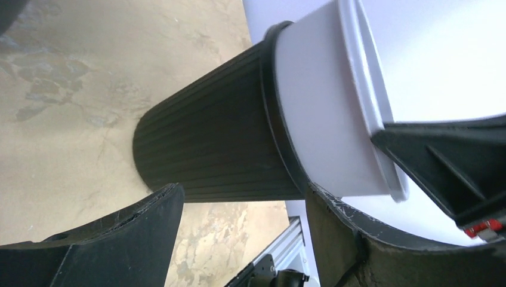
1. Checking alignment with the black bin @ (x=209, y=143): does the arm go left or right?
Left
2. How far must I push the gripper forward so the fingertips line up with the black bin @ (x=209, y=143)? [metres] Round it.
Roughly 0.12 metres
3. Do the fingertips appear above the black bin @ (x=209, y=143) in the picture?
No
